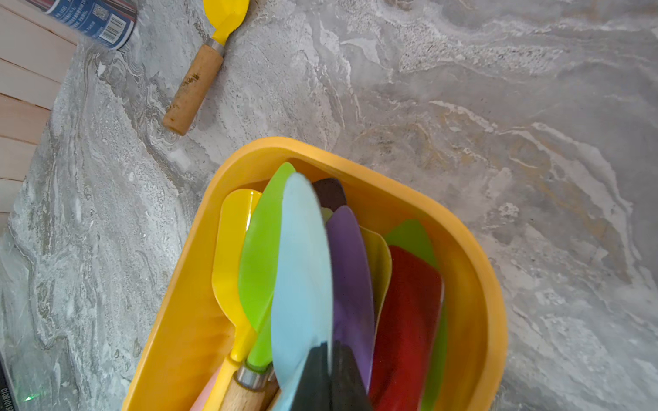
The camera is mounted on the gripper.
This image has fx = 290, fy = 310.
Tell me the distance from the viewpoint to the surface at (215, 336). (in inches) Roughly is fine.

About 8 in from the camera.

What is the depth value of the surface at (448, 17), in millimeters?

Roughly 185 mm from the viewpoint.

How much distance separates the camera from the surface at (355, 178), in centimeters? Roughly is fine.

Approximately 13 cm.

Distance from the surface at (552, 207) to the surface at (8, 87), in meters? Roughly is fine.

Roughly 0.73 m.

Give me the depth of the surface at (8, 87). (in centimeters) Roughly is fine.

Looks like 47 cm.

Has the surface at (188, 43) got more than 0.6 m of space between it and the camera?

no

